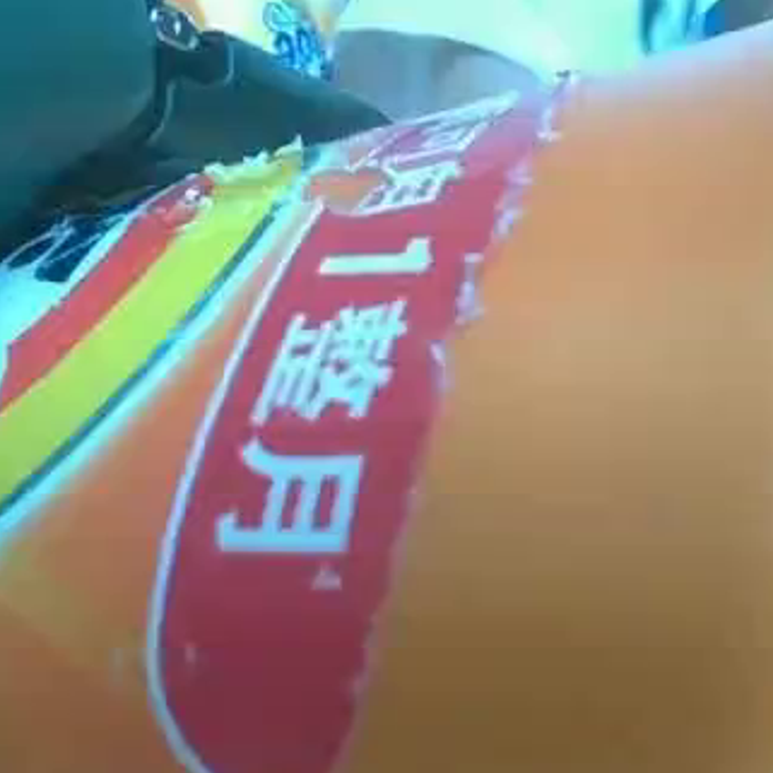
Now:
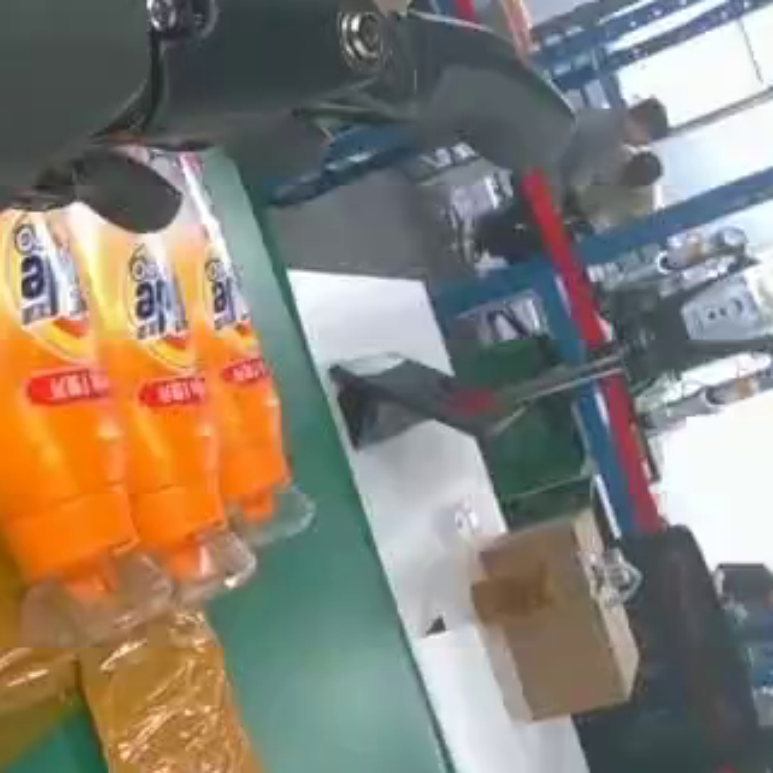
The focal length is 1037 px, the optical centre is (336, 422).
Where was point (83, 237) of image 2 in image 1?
out of view
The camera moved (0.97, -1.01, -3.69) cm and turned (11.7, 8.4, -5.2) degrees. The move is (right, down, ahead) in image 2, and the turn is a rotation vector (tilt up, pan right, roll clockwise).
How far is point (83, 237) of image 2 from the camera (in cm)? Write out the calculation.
In image 1: out of view, so can't triangulate
Depth ~ 45.8 cm
